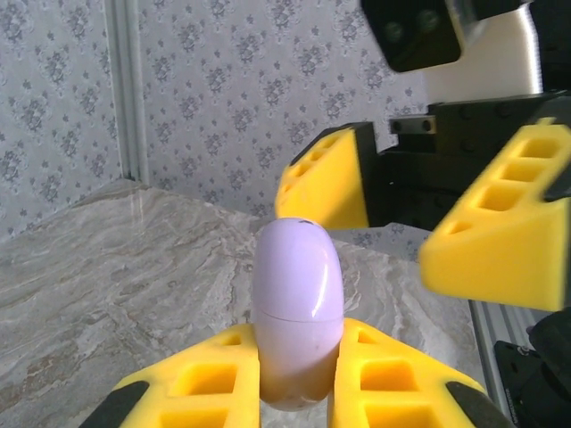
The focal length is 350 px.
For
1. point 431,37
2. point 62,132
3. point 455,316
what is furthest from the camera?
point 62,132

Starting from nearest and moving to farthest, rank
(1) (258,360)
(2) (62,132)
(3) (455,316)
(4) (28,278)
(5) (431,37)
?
(1) (258,360) < (5) (431,37) < (4) (28,278) < (3) (455,316) < (2) (62,132)

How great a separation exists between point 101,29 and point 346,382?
29.81 inches

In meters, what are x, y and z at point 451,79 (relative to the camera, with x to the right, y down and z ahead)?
(0.074, -0.062, 0.160)

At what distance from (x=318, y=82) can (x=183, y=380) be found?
61.2 centimetres

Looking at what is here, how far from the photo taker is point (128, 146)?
758 mm

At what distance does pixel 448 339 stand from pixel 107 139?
0.718m

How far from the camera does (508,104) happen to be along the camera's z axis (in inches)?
5.40

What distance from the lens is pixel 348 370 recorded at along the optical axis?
6.5 cm

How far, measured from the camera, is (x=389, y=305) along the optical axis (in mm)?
532

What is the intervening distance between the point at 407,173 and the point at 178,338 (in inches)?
14.03

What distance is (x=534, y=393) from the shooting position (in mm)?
394

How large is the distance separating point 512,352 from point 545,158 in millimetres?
473

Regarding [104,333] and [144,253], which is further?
[144,253]

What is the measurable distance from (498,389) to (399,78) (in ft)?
1.549

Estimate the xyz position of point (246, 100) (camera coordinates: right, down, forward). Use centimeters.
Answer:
(-8.2, -21.7, 66.4)

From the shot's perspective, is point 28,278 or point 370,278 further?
point 370,278

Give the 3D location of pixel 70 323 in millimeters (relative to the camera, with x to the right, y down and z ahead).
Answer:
(-267, 133, 423)

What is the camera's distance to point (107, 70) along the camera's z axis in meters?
0.664

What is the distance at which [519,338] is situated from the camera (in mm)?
515

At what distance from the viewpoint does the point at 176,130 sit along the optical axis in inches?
28.99

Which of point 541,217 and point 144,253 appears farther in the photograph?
point 144,253

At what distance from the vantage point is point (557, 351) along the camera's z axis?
342mm
